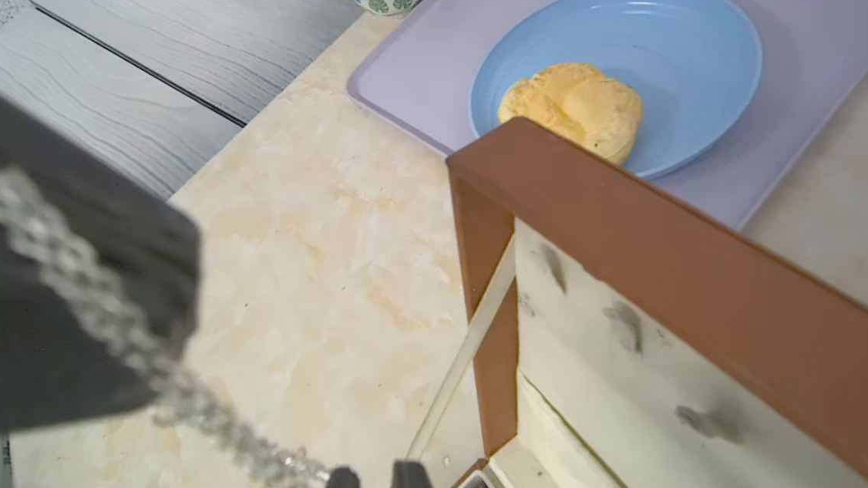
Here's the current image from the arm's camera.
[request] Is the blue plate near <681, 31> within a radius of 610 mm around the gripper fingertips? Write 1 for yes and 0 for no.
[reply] 1
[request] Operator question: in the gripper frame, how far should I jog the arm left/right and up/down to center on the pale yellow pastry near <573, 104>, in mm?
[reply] 137 mm right, 29 mm down
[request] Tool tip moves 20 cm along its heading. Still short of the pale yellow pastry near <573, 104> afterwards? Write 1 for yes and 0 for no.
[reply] 1
